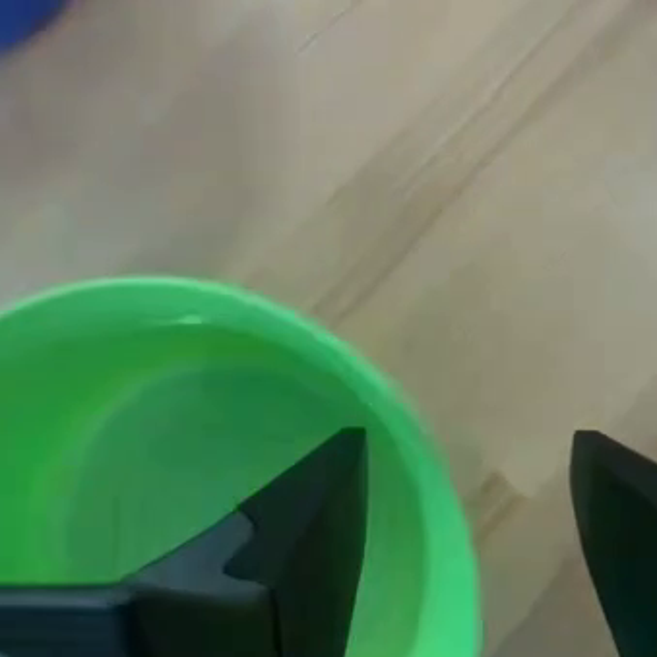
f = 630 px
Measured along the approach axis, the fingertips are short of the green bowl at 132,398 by 0.040 meters.
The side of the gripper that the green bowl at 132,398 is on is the left.
